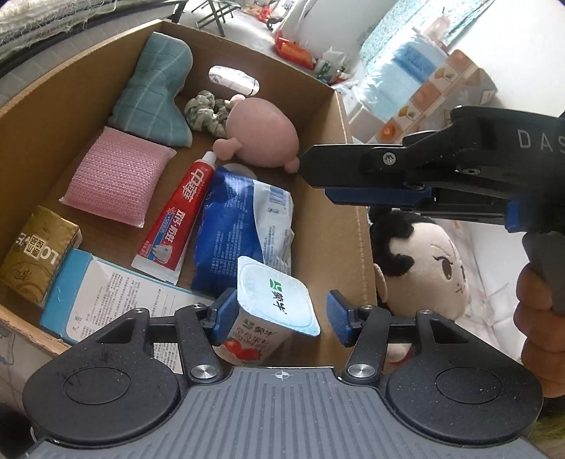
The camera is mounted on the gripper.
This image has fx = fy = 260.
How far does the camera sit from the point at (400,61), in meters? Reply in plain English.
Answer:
The point at (400,61) sits 0.779 m from the camera.
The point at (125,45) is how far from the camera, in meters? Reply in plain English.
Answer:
From where the picture was taken, the point at (125,45) is about 0.195 m away.
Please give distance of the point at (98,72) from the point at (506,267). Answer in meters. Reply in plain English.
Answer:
As the crow flies, the point at (98,72) to the point at (506,267) is 0.811 m.
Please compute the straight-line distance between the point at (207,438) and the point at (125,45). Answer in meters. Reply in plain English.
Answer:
In the real scene, the point at (207,438) and the point at (125,45) are separated by 0.331 m, point to point.
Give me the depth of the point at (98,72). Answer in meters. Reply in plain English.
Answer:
The depth at the point at (98,72) is 0.178 m.
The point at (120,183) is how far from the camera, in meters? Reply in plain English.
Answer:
The depth at the point at (120,183) is 0.193 m.
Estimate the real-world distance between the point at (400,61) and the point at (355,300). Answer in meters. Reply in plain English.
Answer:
The distance of the point at (400,61) from the point at (355,300) is about 1.016 m.
